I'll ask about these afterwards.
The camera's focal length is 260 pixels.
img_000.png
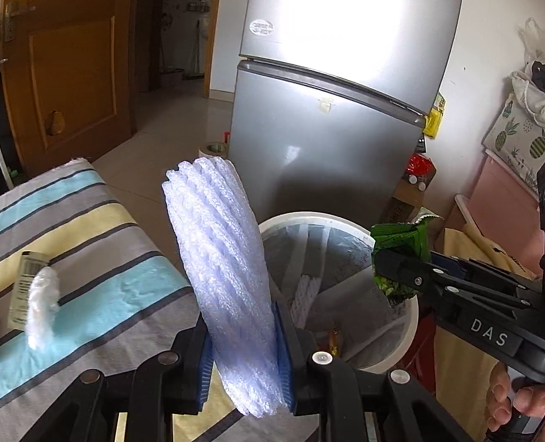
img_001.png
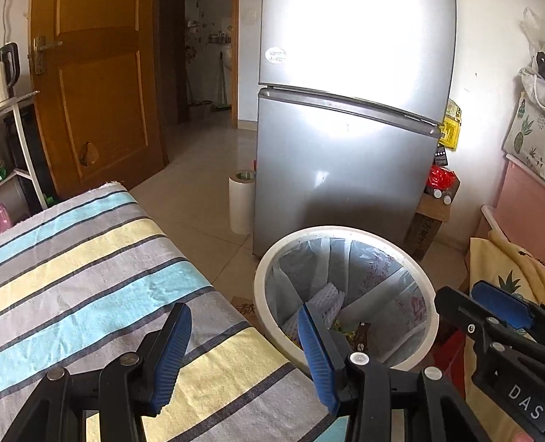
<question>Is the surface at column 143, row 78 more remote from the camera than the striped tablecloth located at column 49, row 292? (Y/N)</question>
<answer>Y</answer>
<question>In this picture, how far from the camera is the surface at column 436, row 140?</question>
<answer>524 millimeters</answer>
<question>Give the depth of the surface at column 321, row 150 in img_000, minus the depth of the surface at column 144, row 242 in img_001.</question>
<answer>365 millimeters</answer>
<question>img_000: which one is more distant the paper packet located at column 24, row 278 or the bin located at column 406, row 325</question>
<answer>the bin</answer>
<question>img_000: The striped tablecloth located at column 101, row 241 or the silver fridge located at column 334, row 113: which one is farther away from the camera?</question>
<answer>the silver fridge</answer>
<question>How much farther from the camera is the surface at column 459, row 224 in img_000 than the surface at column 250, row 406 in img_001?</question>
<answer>844 millimeters</answer>
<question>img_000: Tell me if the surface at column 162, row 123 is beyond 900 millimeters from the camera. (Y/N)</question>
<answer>Y</answer>
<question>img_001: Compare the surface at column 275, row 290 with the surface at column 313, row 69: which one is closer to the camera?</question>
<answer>the surface at column 275, row 290</answer>
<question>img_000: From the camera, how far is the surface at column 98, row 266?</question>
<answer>197 millimeters</answer>
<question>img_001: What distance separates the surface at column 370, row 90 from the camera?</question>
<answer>530 millimeters</answer>
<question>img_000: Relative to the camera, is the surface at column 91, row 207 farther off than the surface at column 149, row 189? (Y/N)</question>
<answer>N</answer>
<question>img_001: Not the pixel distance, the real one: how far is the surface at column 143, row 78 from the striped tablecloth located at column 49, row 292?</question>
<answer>1453 millimeters</answer>
